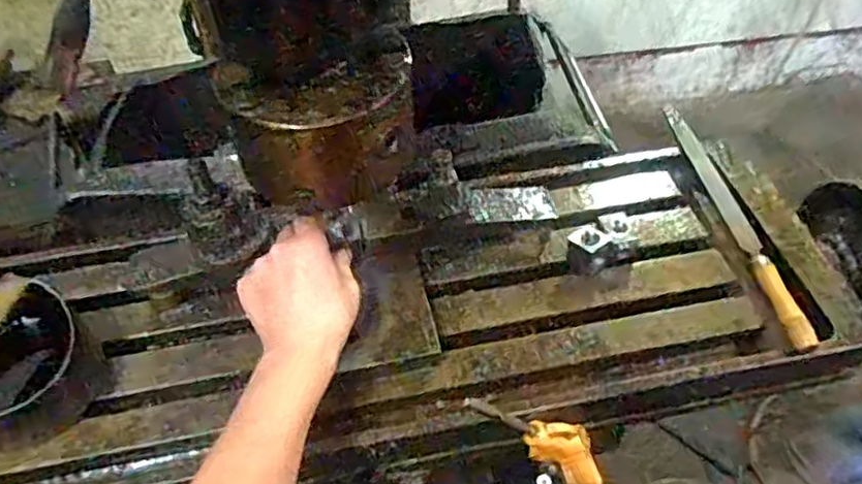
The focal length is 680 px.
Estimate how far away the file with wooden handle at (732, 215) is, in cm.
60.1
